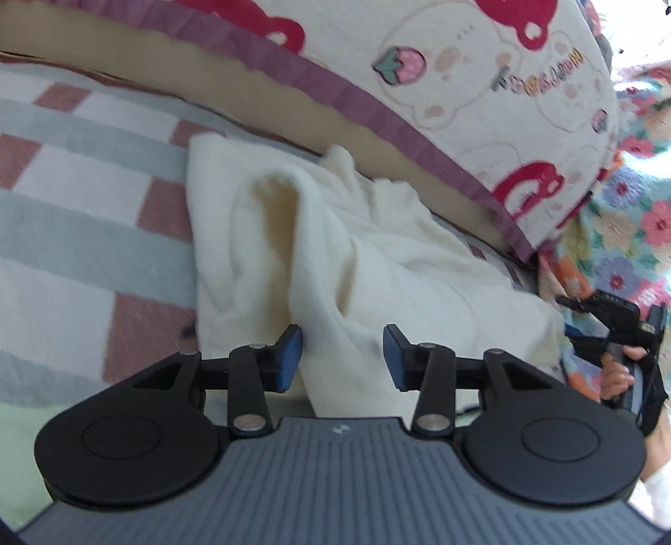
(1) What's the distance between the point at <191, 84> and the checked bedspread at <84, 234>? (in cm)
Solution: 24.7 centimetres
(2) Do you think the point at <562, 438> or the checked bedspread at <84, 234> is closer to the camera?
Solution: the point at <562, 438>
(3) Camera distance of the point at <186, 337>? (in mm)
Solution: 217 millimetres
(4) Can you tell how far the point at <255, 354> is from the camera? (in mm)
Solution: 99 millimetres
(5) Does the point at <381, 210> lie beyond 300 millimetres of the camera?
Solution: yep
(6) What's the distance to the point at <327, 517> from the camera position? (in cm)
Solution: 3.9 centimetres
